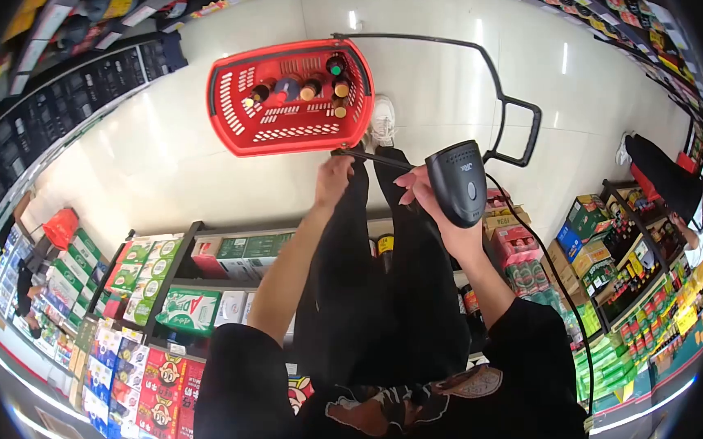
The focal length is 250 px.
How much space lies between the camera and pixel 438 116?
3.016 ft

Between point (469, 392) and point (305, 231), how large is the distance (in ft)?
1.207

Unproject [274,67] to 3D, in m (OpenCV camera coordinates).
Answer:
(-0.284, -0.562, 0.776)

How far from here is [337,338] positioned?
46.8 cm

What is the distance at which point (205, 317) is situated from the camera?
84.0 cm

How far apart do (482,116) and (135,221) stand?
2182mm

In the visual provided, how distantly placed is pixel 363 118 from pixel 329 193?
0.294 meters

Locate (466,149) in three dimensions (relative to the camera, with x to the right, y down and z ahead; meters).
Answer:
(0.116, -0.069, 0.227)

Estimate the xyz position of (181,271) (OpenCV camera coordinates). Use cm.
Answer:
(-89.0, 28.0, 108.0)

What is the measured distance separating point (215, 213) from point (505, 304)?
4.661 feet

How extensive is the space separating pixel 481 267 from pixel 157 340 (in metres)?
2.109

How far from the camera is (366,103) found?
2.045 feet

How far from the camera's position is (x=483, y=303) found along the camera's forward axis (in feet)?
1.051

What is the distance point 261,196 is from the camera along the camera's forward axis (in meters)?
1.299

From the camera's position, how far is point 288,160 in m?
1.239

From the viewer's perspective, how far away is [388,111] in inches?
34.86

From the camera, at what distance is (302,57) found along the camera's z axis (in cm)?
77.0
